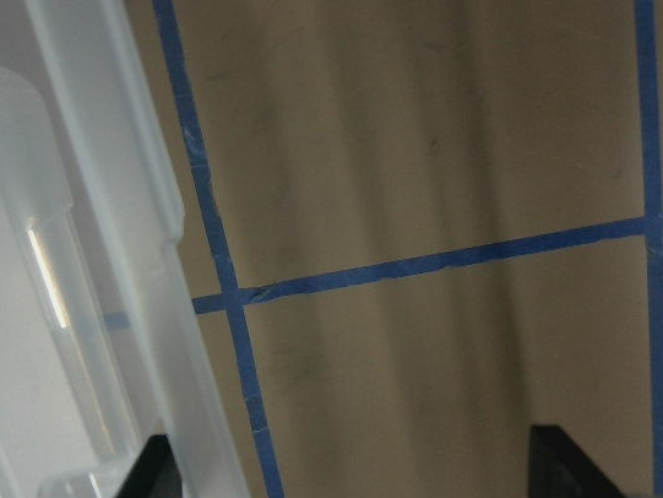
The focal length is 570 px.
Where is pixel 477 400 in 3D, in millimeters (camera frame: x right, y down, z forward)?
(86, 90, 344)

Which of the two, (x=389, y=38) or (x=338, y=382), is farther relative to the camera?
(x=338, y=382)

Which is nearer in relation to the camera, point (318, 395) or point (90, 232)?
point (90, 232)

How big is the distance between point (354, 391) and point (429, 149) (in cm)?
14.7

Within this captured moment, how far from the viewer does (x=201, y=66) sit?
0.938ft

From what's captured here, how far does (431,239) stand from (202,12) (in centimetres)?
16.8

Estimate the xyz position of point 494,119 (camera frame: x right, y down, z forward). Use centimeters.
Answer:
(8.5, -6.8, 30.0)

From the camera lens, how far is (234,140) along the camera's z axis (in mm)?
297

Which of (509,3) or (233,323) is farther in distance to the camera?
(233,323)

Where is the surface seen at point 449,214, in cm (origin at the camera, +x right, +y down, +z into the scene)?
(6.4, -1.9, 31.3)

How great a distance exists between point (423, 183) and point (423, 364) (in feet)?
0.350

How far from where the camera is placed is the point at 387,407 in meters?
0.343

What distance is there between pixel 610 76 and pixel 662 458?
234mm

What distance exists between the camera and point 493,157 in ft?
1.001

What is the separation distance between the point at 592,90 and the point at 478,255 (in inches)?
4.07

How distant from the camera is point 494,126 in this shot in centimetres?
30.1

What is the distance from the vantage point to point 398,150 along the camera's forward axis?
0.302 metres

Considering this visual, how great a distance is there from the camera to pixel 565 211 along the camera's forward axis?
0.315 meters

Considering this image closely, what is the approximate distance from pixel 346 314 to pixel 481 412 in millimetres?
103

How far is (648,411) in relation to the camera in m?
0.350

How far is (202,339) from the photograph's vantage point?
0.326 metres
